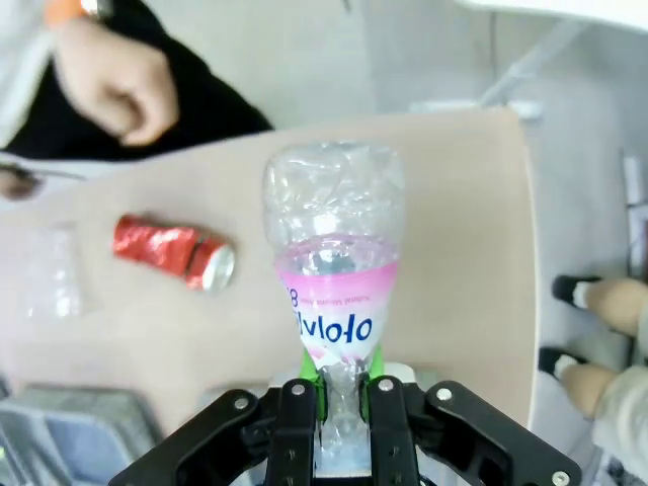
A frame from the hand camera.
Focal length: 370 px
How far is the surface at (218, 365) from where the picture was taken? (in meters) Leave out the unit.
0.390

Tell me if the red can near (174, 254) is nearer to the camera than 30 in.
yes

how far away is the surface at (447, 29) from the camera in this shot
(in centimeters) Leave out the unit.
112.4

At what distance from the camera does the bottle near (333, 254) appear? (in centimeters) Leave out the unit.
10.2

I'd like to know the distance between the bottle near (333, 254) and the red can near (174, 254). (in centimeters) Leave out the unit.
27.6

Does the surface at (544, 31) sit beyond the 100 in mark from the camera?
no

